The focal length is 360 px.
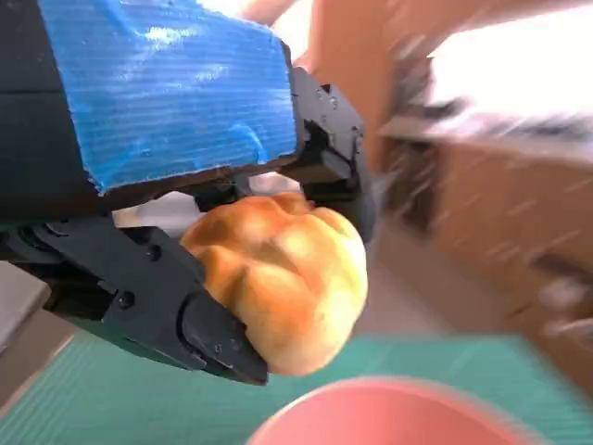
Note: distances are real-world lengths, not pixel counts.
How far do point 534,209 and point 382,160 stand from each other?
4.412 feet

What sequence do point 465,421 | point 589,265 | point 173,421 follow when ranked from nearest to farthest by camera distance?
1. point 465,421
2. point 173,421
3. point 589,265

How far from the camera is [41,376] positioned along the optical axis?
1.282 ft

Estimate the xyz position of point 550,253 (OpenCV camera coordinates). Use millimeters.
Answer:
(1190, 134, 1675)

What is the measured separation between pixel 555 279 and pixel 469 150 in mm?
879

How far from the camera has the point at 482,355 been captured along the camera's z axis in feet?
1.554

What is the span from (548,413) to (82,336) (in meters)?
0.552

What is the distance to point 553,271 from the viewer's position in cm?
165.4

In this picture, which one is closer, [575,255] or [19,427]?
[19,427]

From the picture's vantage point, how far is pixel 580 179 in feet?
5.115

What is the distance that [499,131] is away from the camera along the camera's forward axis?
2127mm

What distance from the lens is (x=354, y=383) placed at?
27.2cm

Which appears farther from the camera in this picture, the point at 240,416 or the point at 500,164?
the point at 500,164

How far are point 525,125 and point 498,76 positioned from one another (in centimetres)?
36.4

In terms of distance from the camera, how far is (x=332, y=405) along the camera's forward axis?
26.8 centimetres

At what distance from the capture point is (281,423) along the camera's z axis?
24.5 cm

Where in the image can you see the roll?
(282, 276)

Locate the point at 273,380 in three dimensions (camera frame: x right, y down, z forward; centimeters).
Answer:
(-2.4, 17.6, 41.0)
